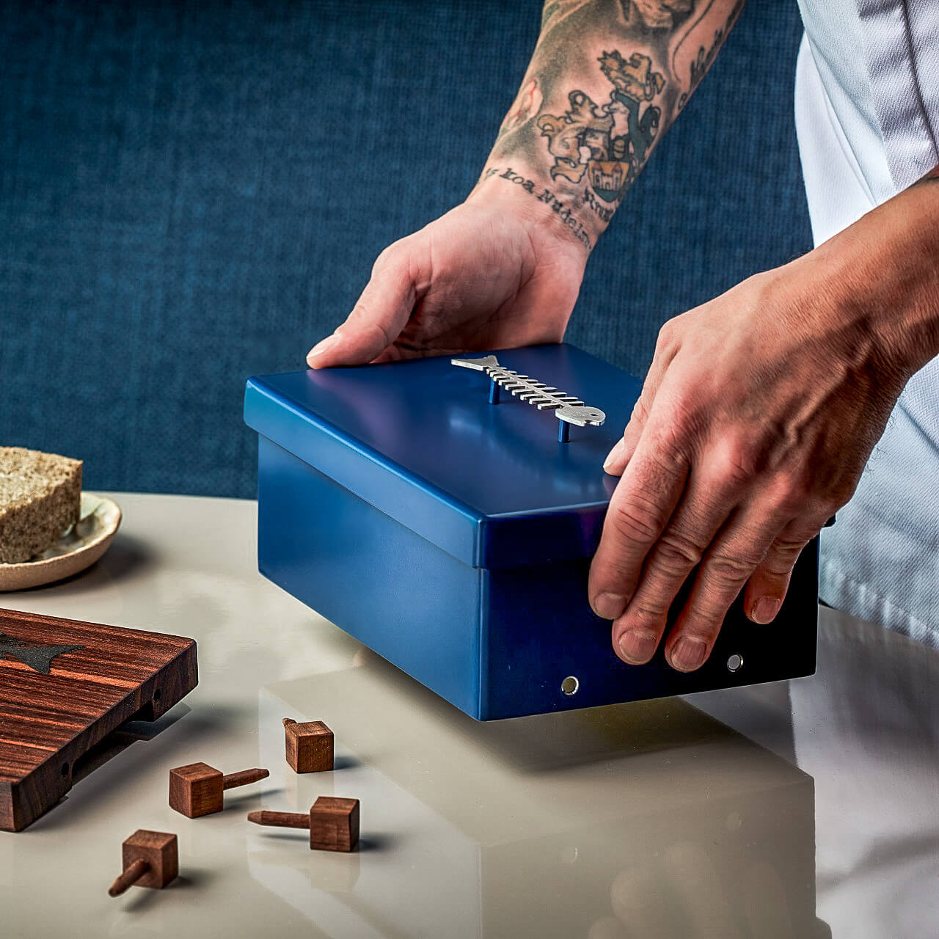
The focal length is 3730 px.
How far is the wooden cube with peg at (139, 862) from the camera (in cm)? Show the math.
Opposite edges: (110, 896), (176, 836)
Real span ~ 4.1 cm
Span in the image = sqrt((176 - 110)**2 + (896 - 836)**2) = 89 px
Depth = focal length * real span / span in the image = 3730 * 4.1 / 89 = 171.8 cm
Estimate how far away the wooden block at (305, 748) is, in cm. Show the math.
Opposite edges: (308, 721), (308, 772)
Real span ~ 2.5 cm
Span in the image = 772 - 721 = 51 px
Depth = focal length * real span / span in the image = 3730 * 2.5 / 51 = 182.8 cm
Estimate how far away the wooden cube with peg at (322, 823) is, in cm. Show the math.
Opposite edges: (247, 819), (359, 819)
Real span ~ 5.2 cm
Span in the image = 359 - 247 = 112 px
Depth = focal length * real span / span in the image = 3730 * 5.2 / 112 = 173.2 cm
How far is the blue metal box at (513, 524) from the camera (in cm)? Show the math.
Opposite edges: (293, 596), (815, 542)
Real span ~ 25.9 cm
Span in the image = sqrt((815 - 293)**2 + (596 - 542)**2) = 525 px
Depth = focal length * real span / span in the image = 3730 * 25.9 / 525 = 184.0 cm
